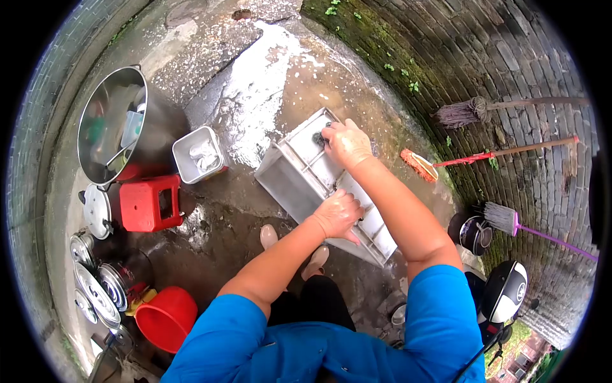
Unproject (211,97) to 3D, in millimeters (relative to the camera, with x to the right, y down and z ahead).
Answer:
(-553, -599, 927)

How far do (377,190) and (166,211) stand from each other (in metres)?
1.30

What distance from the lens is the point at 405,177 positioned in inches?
49.11

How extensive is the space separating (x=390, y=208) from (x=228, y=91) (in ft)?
3.61

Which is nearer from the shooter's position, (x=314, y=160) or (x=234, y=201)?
(x=314, y=160)

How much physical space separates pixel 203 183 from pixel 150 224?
38.5cm

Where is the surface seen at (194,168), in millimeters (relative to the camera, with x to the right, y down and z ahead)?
(-621, -176, 943)

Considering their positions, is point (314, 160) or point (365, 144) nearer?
point (365, 144)

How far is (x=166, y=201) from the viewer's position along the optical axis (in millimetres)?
988

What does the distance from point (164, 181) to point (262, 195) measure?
55.4 cm

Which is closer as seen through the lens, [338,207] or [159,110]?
[338,207]

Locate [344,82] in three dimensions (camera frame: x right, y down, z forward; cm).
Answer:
(23.3, -74.4, 106.9)

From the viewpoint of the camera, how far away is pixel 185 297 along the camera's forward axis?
3.202 ft

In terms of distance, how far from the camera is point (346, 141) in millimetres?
363

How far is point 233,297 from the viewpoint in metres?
0.26

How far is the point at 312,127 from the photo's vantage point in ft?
1.42

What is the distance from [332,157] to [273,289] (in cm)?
28.2

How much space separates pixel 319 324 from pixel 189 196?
933mm

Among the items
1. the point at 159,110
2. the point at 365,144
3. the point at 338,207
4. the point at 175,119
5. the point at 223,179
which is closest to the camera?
the point at 365,144

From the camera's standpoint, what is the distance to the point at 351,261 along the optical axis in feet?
4.01

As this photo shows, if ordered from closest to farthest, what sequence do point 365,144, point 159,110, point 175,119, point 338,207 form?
point 365,144 → point 338,207 → point 159,110 → point 175,119

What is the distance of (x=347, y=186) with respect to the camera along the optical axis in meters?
0.48

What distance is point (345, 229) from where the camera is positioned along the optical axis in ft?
1.41
